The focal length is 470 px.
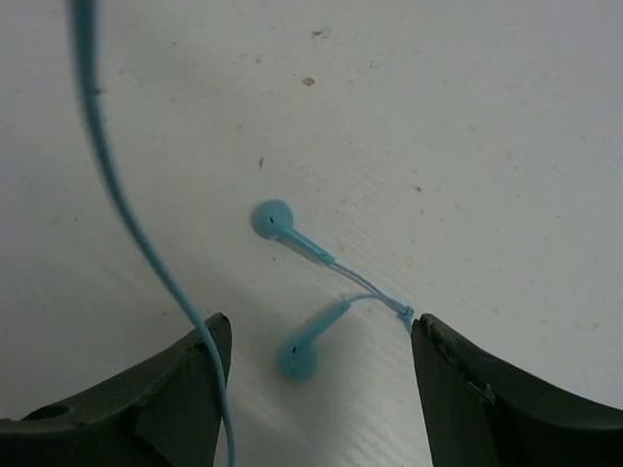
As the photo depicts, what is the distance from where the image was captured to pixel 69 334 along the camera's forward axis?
0.557 ft

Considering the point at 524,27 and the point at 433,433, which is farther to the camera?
the point at 524,27

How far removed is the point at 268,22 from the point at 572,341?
0.682ft

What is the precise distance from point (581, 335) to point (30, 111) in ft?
0.854

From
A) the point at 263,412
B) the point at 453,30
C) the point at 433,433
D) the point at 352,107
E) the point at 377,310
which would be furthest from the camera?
the point at 453,30

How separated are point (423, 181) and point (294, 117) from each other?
66mm

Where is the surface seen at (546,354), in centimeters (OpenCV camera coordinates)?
(10.9, 5.6, 21.4)

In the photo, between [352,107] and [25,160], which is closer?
[25,160]

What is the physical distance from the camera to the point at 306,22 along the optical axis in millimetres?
227

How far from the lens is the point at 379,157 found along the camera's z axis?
0.218 m

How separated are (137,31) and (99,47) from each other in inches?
0.68

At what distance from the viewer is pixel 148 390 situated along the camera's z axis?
0.288 ft

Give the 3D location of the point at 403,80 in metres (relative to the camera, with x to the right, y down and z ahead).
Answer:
(0.045, -0.075, 0.233)

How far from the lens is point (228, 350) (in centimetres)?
14.7

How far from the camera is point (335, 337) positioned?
193mm

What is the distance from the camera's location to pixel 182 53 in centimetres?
20.8

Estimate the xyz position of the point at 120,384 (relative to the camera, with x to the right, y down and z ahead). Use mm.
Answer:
(-37, 29, 92)

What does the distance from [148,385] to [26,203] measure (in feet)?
0.399

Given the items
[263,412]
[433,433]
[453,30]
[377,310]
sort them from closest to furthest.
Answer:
[433,433]
[263,412]
[377,310]
[453,30]

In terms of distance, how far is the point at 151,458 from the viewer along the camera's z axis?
83 mm

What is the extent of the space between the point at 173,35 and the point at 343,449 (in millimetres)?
188

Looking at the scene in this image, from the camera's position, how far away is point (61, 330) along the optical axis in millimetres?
169
